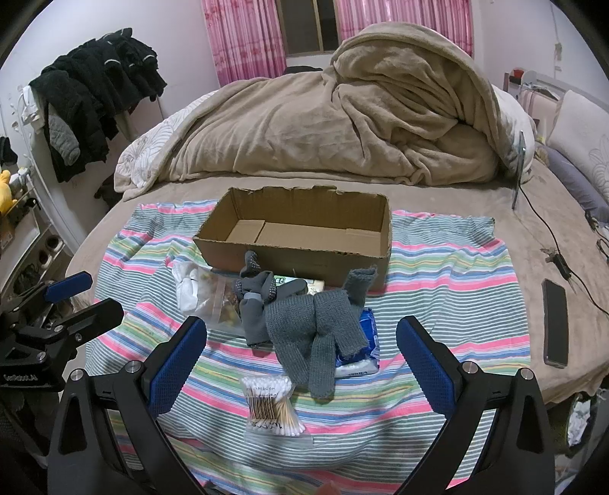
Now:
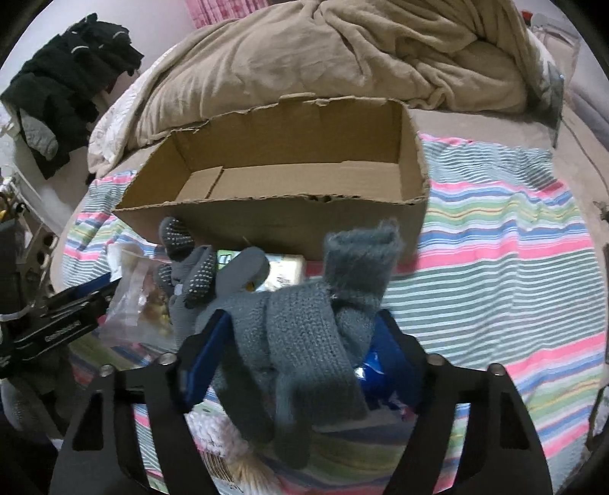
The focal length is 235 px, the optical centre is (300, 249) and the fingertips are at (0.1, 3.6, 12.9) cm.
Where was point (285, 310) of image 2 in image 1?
[327, 300]
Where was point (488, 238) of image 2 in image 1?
[429, 277]
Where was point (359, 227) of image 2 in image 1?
[362, 268]
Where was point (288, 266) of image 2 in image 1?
[317, 285]
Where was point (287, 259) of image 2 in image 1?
[316, 282]
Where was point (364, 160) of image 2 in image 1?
[360, 229]
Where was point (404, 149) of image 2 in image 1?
[384, 225]
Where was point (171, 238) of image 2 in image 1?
[250, 264]
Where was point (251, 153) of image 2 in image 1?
[288, 216]
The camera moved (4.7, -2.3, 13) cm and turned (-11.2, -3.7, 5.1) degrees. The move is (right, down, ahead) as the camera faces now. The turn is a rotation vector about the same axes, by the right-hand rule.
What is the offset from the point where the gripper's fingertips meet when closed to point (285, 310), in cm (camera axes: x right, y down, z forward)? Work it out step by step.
In image 1: (327, 300)
Lens distortion: small
With the camera's turn undone = (327, 300) rotated by (11.2, 3.7, -5.1) degrees = (344, 250)
Shift in y = 250 - 310 = -60 px
Pixels from centre = 250 - 249 = 1 px
Depth = (focal length * move down - pixels from centre * move ahead) / shift = (235 * (-2.3) - 1 * 13) / (-60) = (-540.5 - 13) / (-60) = -553.5 / (-60) = 9.2 cm
Right of the camera = (x - centre x) * depth / focal length = (285 - 300) * 9.2 / 235 = -0.6 cm
Down from the camera = (y - centre y) * depth / focal length = (310 - 249) * 9.2 / 235 = 2.4 cm
Offset = (right, down, depth) - fingertips = (-0.6, 2.4, 9.2) - (0.1, 3.6, 12.9) = (-0.7, -1.2, -3.7) cm
Is that point where the fingertips would close? no
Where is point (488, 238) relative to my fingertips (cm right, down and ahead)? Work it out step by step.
In image 1: (429, 277)
Lens distortion: too large to triangulate
Depth by eye ~ 13.2 cm
Right of the camera ~ 13.8 cm
Down from the camera ~ -0.8 cm
Offset = (right, down, depth) - fingertips = (13.8, -0.8, 13.2) - (0.1, 3.6, 12.9) = (13.7, -4.4, 0.3) cm
Is that point where the fingertips would close? no
